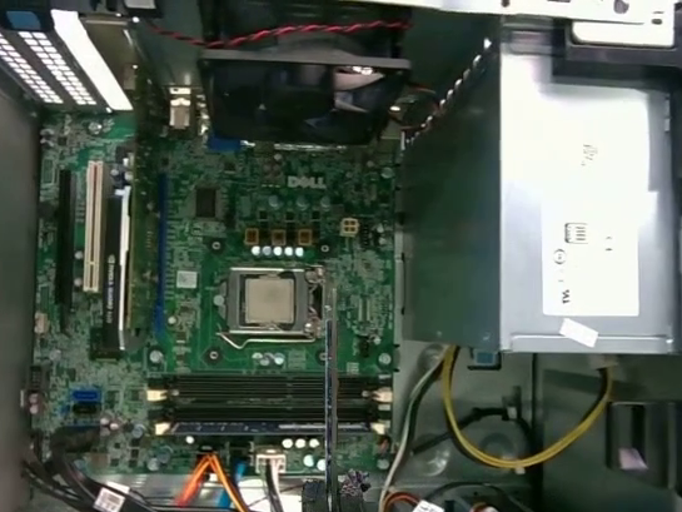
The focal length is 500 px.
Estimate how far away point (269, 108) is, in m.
0.254
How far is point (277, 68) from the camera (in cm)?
23.2
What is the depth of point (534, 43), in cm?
21.3
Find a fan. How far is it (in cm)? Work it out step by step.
Pixel: (304, 87)
Edge pixels: (200, 70), (407, 74)
Span in the image = √((407 - 200)² + (74 - 70)²) = 207 px
Actual span ≈ 8.8 cm
Depth = focal length × actual span / span in the image = 500 × 8.8 / 207 = 21.3 cm
